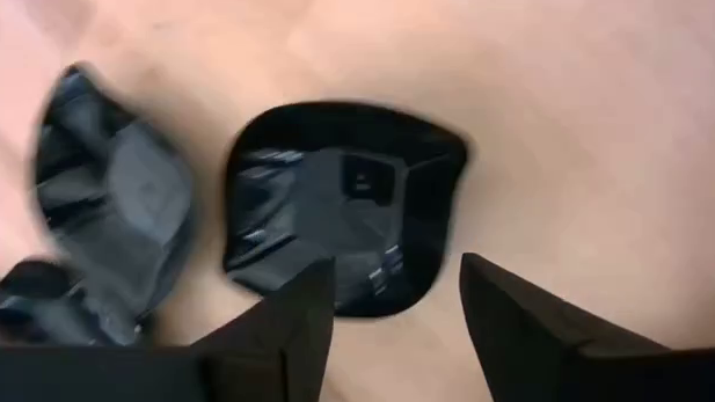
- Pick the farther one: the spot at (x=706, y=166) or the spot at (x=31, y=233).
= spot at (x=31, y=233)
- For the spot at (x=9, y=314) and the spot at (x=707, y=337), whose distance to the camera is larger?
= spot at (x=9, y=314)
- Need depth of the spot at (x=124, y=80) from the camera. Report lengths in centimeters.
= 18.0
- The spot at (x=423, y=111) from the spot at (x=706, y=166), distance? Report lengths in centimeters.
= 10.3
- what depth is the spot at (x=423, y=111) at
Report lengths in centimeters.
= 15.1
